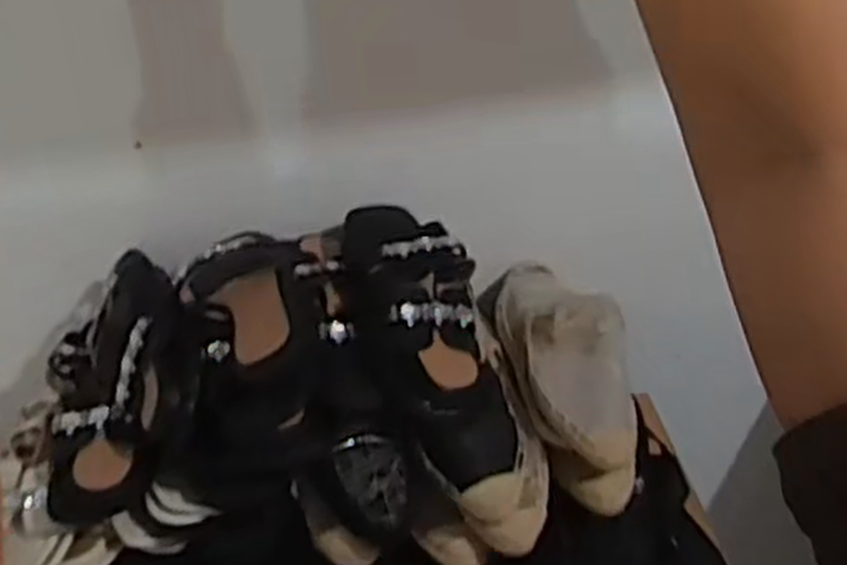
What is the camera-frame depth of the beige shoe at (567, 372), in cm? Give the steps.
Opposite edges: (519, 263), (619, 513)
True size across the line of sight ≈ 25.8 cm
Size in pixels = √((619 - 519)² + (513 - 263)²) = 269 px
Focal length ≈ 1010 px
Depth = focal length × true size / size in pixels = 1010 × 25.8 / 269 = 96.9 cm
